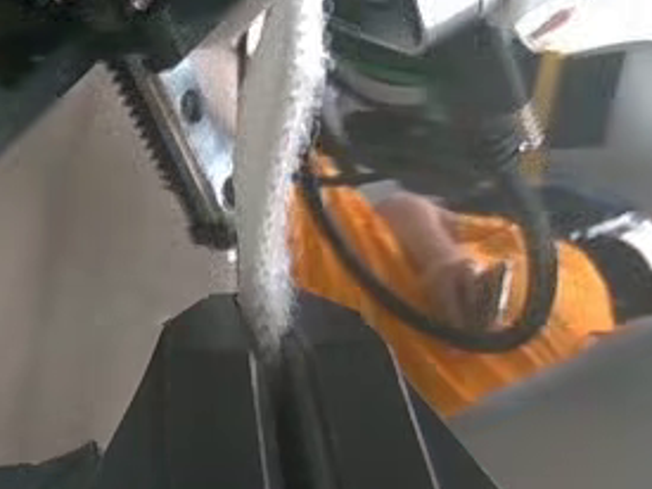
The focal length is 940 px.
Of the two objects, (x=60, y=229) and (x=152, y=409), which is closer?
(x=152, y=409)

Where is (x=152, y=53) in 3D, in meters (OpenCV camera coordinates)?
(-0.028, -0.031, 0.152)

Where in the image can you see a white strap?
(288, 77)

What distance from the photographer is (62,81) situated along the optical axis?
0.157 meters

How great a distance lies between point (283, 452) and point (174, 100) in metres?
0.107

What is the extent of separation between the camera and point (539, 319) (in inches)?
8.47

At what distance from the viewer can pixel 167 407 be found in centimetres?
6.9

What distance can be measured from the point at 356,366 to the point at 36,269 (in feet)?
0.560

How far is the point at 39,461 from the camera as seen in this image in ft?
0.665

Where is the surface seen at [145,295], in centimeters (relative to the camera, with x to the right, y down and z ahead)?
(-5.4, 1.5, 27.7)

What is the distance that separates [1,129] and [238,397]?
0.304ft

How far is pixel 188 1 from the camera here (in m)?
0.152

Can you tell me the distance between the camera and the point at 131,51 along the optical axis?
6.05 inches

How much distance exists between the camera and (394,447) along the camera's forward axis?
0.221 feet

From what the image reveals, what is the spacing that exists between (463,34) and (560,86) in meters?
0.240

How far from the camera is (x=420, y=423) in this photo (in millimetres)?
72
